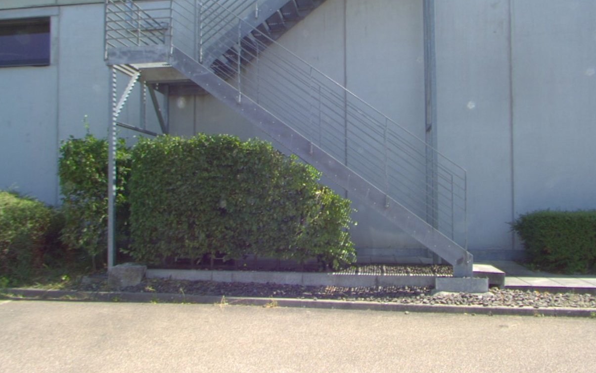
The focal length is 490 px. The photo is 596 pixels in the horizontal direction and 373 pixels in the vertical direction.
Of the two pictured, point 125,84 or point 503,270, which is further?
point 125,84

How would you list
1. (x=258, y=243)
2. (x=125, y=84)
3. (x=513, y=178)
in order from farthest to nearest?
(x=125, y=84) > (x=513, y=178) > (x=258, y=243)

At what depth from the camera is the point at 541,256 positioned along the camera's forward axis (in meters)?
7.56

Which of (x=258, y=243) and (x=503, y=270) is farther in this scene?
(x=503, y=270)

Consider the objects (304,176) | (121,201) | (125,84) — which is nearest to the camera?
(304,176)

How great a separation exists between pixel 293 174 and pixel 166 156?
1.82 meters

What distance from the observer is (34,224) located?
295 inches

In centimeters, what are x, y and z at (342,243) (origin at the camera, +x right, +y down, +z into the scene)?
(60, 75, 672)

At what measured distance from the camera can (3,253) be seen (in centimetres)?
717

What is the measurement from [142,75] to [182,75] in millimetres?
701

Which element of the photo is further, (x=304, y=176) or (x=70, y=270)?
(x=70, y=270)

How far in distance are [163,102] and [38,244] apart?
3.37 metres

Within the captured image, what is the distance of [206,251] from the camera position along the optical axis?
271 inches

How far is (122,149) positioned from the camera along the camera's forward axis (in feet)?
26.2

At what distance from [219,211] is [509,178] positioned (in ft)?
16.6

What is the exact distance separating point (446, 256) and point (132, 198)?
443cm

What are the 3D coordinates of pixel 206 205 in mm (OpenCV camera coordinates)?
(-1281, 261, 6785)

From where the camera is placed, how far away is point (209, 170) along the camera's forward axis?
683cm

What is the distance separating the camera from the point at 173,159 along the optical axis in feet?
22.5

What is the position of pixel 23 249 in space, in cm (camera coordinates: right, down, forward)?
(-435, 96, 763)

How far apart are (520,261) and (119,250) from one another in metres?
6.76

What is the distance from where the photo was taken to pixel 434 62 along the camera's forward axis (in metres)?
7.70

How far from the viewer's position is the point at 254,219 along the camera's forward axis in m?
6.69
